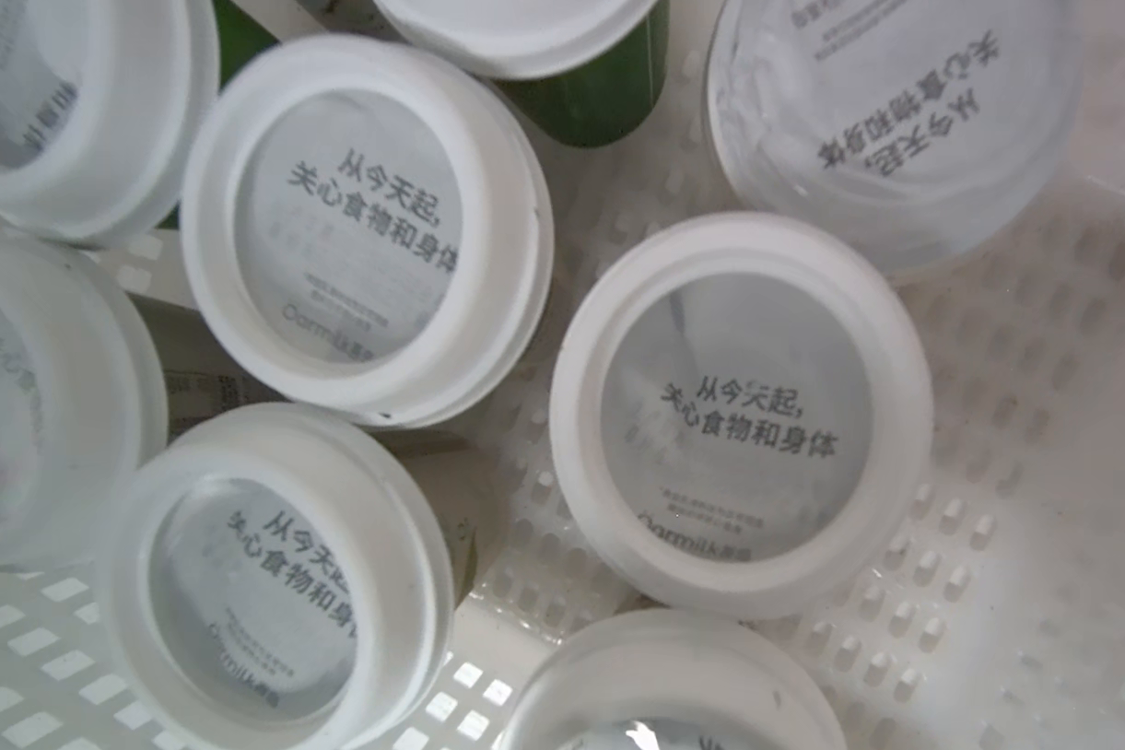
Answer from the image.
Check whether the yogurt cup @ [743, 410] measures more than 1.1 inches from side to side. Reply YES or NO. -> YES
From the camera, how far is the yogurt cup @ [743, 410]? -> The depth is 11.9 centimeters.
